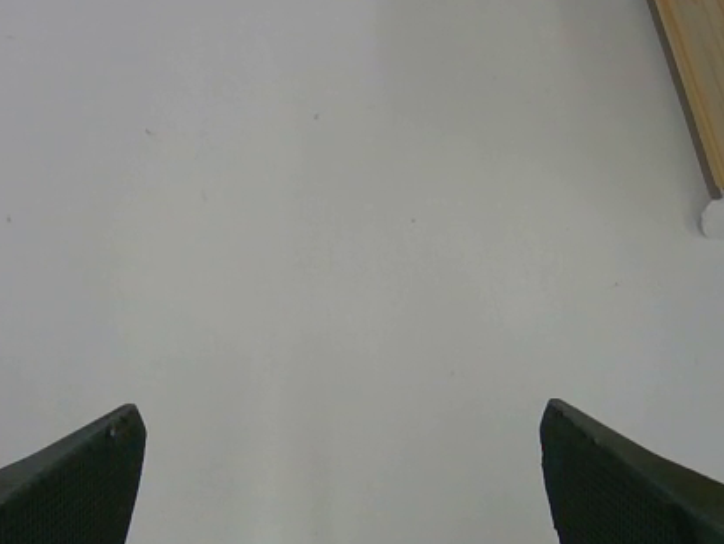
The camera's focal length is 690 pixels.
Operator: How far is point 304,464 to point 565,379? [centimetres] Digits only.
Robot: 17.7
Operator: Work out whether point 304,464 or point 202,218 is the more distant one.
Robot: point 202,218
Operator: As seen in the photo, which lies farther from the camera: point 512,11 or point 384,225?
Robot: point 512,11
